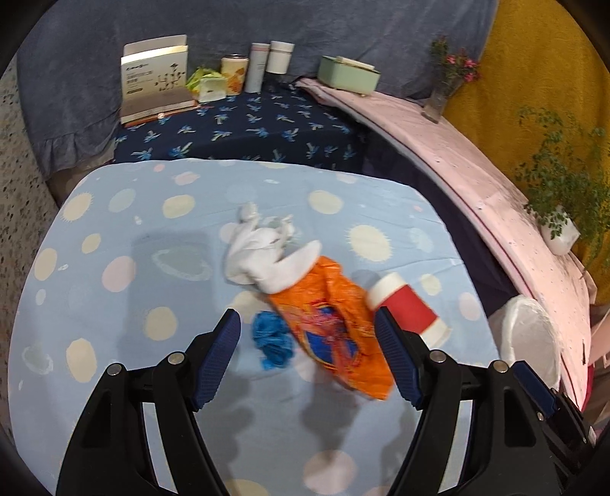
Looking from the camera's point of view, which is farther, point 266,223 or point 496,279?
point 496,279

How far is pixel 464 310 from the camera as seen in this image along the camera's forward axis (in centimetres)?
26.6

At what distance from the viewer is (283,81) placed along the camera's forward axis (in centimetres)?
72.1

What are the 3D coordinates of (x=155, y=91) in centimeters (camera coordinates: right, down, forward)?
(-44.8, -46.5, 47.4)

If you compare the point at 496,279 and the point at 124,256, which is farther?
the point at 496,279

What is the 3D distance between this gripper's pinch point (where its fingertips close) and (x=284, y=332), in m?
0.073

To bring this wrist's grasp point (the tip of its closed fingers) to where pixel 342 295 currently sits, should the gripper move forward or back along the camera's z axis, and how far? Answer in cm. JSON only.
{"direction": "forward", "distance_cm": 9.1}

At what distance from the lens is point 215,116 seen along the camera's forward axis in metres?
0.498

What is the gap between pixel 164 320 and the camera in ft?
0.591

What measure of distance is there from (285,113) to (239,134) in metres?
0.211

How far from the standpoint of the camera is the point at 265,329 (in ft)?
0.601

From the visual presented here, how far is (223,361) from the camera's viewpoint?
0.087 metres

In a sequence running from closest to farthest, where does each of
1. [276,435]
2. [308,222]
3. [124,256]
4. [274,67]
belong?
[276,435], [124,256], [308,222], [274,67]

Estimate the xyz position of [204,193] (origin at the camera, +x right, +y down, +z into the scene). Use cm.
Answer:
(-13.6, -7.3, 28.8)

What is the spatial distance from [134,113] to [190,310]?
541mm

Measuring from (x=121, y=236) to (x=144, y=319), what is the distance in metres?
0.117

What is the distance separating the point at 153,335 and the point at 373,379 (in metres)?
0.201

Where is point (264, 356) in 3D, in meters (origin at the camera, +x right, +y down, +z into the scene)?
(-0.035, 0.093, 0.184)

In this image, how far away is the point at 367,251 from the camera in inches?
11.40

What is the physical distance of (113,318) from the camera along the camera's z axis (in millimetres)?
165

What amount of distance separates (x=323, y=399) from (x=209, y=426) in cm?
10.0

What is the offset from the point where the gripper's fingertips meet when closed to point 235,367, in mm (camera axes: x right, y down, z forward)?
(-59, 67, 43)

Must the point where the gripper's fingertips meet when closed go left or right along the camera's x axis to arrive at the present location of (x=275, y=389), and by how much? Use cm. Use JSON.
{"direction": "left", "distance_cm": 2.5}

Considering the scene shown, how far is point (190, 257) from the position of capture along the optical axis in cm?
22.6

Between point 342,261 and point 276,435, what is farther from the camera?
point 342,261

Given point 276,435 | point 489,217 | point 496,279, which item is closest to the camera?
point 276,435

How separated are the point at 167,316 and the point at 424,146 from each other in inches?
23.98
